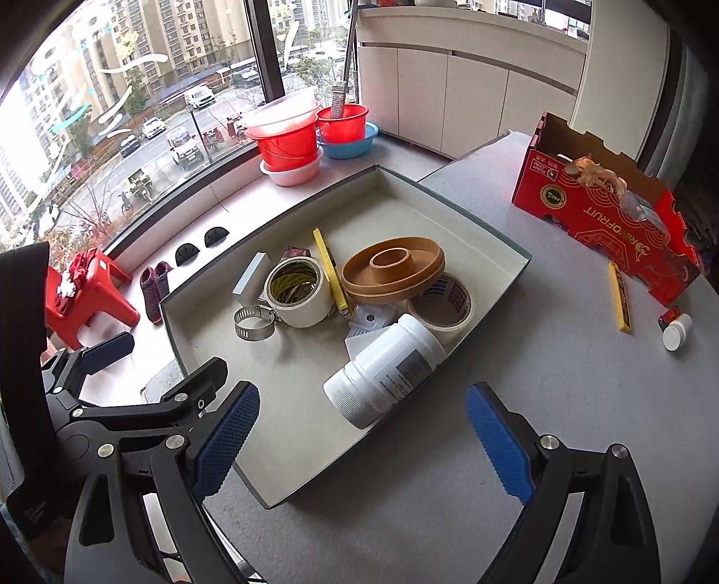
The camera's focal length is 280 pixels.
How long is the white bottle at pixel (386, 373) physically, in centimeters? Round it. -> 7 cm, roughly.
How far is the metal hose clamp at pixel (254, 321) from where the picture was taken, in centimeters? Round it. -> I'd say 22 cm.
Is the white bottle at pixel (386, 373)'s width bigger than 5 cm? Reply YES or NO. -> NO.
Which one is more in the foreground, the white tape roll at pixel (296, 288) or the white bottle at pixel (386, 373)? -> That would be the white bottle.
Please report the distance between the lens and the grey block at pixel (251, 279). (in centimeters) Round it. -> Roughly 23 cm.
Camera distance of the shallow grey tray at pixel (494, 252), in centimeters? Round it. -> Its depth is about 24 cm.
